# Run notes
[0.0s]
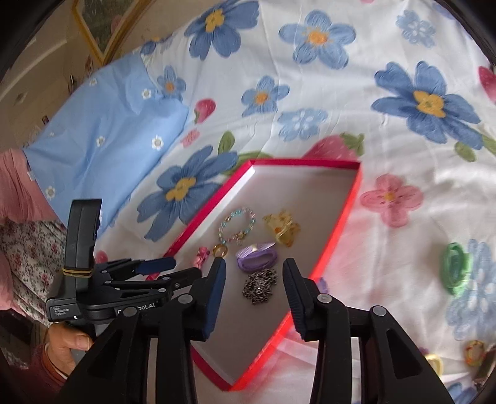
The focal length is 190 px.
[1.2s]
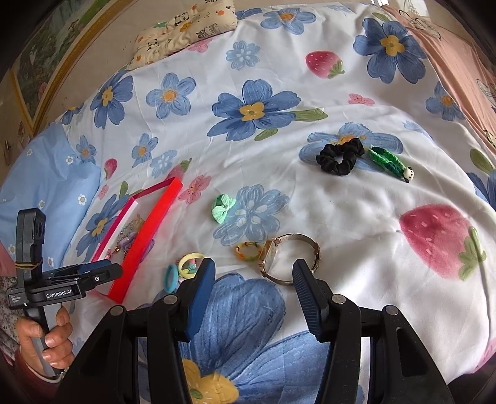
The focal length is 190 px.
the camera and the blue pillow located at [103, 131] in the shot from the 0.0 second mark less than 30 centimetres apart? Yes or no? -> no
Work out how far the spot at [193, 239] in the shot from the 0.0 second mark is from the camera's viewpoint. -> approximately 29.7 centimetres
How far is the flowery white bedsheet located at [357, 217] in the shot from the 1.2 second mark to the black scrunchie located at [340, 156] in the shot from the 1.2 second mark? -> approximately 11.0 centimetres
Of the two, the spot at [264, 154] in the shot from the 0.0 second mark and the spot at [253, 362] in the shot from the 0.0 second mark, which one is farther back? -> the spot at [264, 154] in the shot from the 0.0 second mark
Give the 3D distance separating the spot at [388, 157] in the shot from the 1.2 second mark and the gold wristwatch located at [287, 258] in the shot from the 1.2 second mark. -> approximately 20.9 centimetres
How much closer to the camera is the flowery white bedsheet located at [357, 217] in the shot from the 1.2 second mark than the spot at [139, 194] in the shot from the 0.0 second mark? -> 31.2 centimetres
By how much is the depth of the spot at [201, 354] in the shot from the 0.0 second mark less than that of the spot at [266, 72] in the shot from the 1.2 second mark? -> 31.2 centimetres
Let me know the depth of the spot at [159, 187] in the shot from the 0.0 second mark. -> approximately 47.5 centimetres
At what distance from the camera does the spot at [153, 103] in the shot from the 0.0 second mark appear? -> approximately 61.7 centimetres
